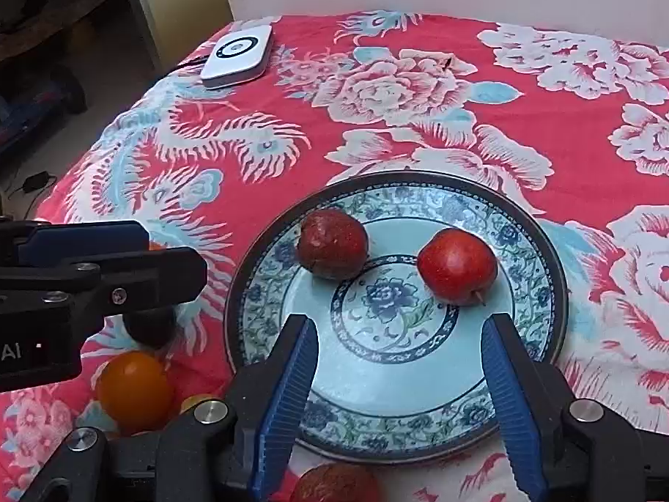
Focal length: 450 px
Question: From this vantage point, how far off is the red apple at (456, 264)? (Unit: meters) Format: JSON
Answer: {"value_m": 0.177}

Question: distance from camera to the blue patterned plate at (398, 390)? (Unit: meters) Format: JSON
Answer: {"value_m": 0.169}

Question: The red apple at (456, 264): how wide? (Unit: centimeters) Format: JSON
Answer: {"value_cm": 3.1}

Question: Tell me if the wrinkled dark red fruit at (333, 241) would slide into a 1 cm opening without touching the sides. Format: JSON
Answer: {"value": false}

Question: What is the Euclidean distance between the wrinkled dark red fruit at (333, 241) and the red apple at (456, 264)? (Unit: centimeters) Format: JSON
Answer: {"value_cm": 5.3}

